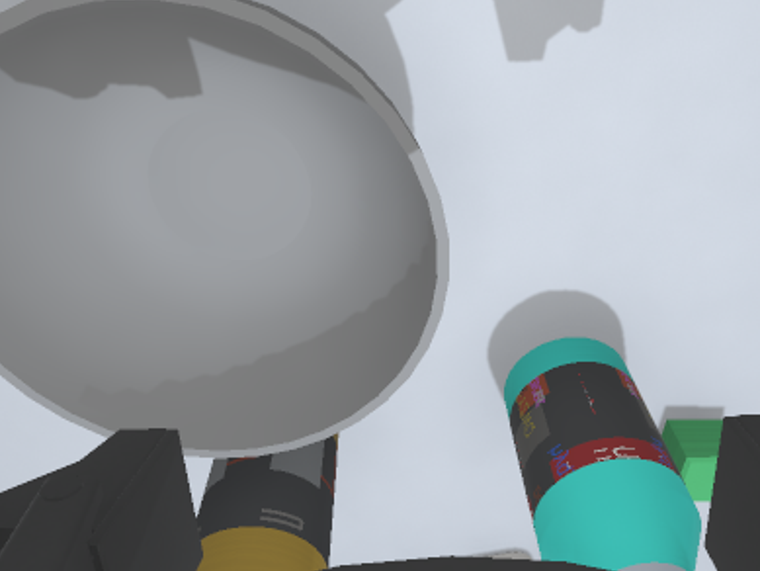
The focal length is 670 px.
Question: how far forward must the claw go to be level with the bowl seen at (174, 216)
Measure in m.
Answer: 0.116 meters

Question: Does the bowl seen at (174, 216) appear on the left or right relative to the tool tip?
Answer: left

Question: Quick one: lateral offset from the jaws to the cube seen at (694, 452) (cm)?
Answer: 9.5 centimeters right

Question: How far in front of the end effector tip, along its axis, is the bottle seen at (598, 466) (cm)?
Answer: 7.8 centimeters

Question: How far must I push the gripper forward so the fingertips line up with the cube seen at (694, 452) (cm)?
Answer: 13.1 centimeters

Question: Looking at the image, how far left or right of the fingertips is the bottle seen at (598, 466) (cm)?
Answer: 4.4 centimeters right

